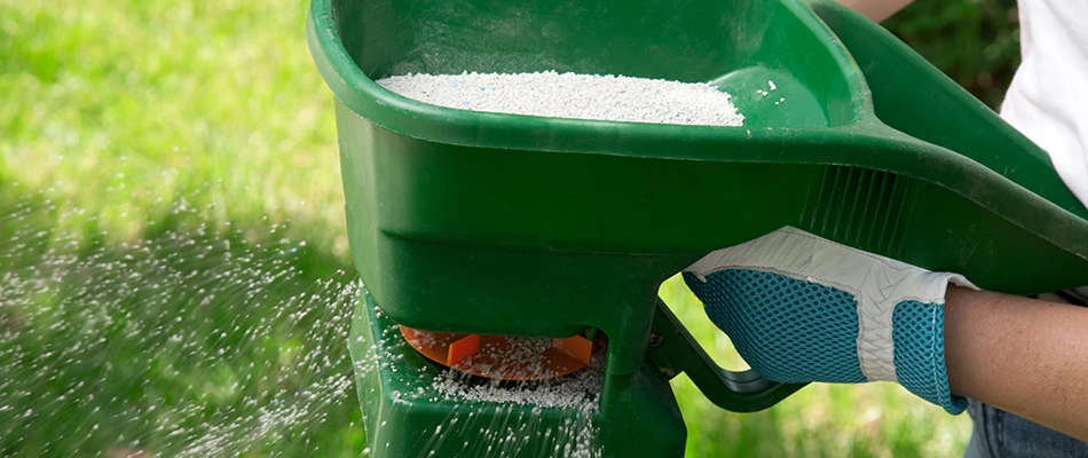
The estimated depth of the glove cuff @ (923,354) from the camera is 102.3 cm.
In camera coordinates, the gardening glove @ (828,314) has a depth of 103.8 cm.
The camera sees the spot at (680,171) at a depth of 93.0 cm.
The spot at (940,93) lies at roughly 123.4 cm from the camera.
